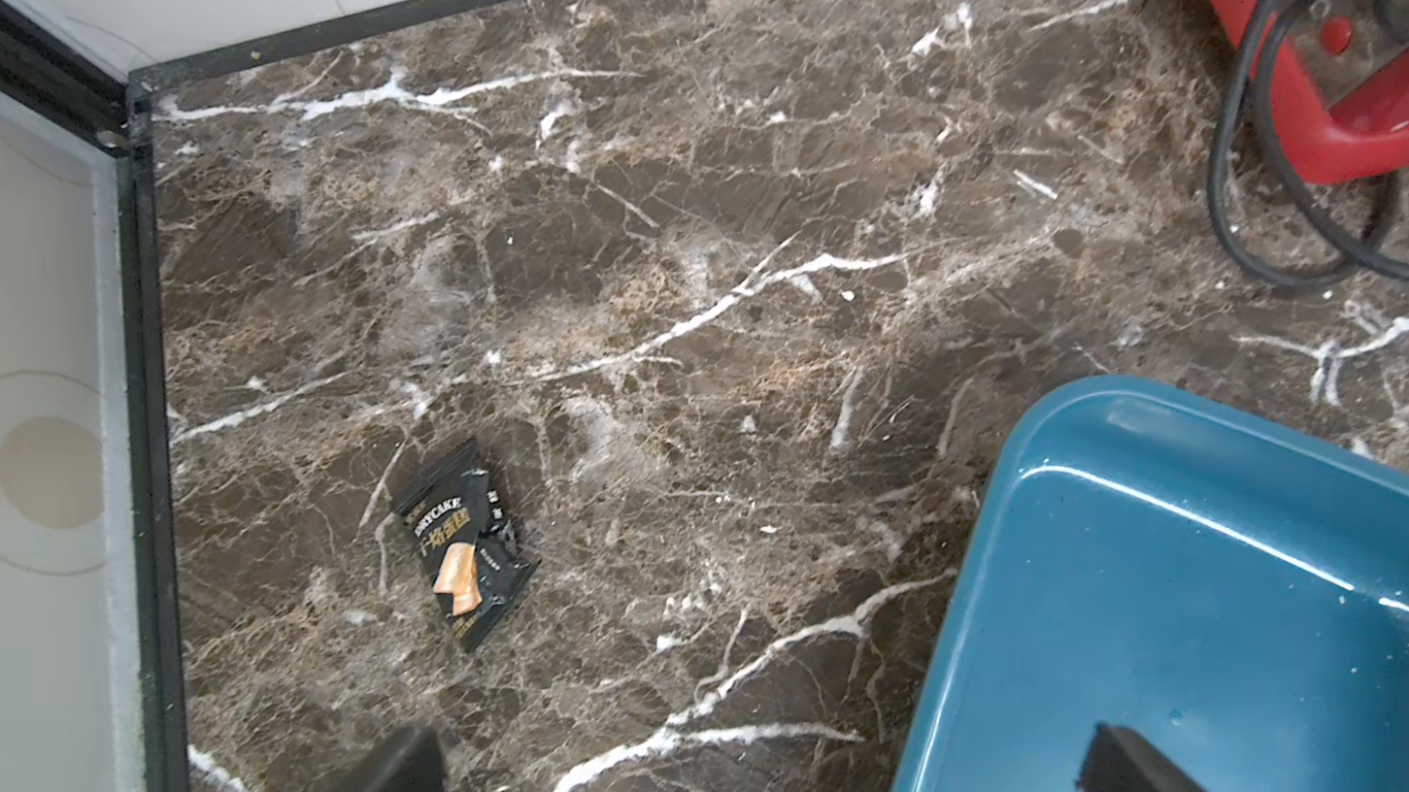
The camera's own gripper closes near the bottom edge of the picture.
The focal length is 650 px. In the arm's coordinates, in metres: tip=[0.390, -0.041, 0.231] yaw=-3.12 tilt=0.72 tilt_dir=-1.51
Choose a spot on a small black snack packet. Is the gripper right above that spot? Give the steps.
Small black snack packet: pixel (452, 511)
Spot straight below the gripper: (782, 625)
Gap right in the image ~ -0.152 m
Gap up in the image ~ 0.049 m
Image right, in the arm's axes = (cos(yaw), sin(yaw)) = (cos(-3.12), sin(-3.12)) = (-1.000, -0.022)
Image up, in the arm's axes = (-sin(yaw), cos(yaw)) = (0.022, -1.000)
Move = gap right * image right + gap up * image up = -0.152 * (-1.000, -0.022) + 0.049 * (0.022, -1.000) = (0.153, -0.046) m
Target = tip + move = (0.390, -0.041) + (0.153, -0.046) = (0.543, -0.087) m
Distance to move = sqrt(0.153**2 + (-0.046)**2) = 0.160 m
Lined up (within 0.02 m)? 0.160 >= 0.02, so no
